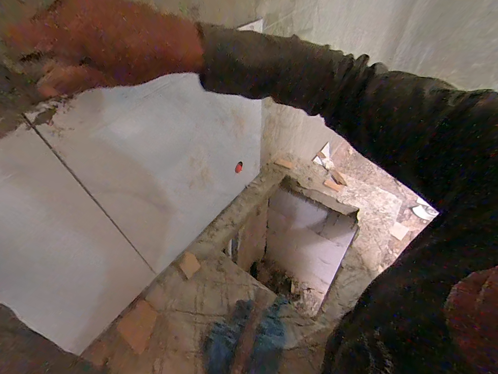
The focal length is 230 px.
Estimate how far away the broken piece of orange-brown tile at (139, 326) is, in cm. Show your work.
Endpoints: (125, 341), (156, 310)
Physical span: about 11.0 cm
Apparent span = sqrt((156 - 125)^2 + (341 - 310)^2) = 44 px
Depth = focal length * physical span / apparent span = 230 * 11.0 / 44 = 57.5 cm
